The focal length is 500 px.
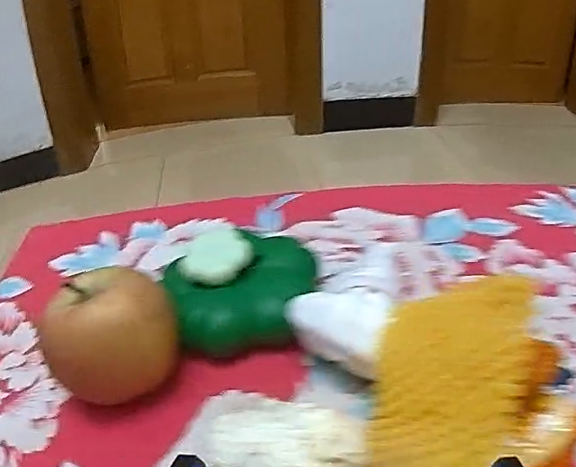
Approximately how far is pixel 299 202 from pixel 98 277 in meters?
0.188

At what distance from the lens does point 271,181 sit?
1.572 metres

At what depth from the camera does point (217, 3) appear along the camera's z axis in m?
1.754

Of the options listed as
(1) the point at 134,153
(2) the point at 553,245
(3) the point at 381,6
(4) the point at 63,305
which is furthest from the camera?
(1) the point at 134,153

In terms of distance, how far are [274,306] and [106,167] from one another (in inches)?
66.44

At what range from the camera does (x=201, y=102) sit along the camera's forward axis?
6.493 feet

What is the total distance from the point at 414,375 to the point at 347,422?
0.033 meters

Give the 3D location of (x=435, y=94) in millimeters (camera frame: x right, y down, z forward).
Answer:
(544, -554, 1833)

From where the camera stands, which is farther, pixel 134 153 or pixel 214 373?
pixel 134 153

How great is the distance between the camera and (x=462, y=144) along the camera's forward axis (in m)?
1.748

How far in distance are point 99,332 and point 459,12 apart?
2.059 metres

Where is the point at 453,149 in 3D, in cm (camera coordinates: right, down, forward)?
(57.5, -31.4, 171.3)

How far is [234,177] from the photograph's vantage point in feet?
5.289

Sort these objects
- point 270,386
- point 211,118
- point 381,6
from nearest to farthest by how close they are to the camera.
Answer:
point 270,386
point 381,6
point 211,118

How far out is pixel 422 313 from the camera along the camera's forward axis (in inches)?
7.80

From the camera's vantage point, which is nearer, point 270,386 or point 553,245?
point 270,386

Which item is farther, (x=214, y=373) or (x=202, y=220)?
(x=202, y=220)

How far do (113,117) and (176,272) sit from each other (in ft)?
6.347

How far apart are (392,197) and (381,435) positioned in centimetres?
22.9

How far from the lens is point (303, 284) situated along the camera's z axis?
0.891 feet

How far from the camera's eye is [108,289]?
0.223m

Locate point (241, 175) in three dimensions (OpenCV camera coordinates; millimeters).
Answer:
(-152, -188, 1621)

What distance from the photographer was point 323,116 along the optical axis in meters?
1.822
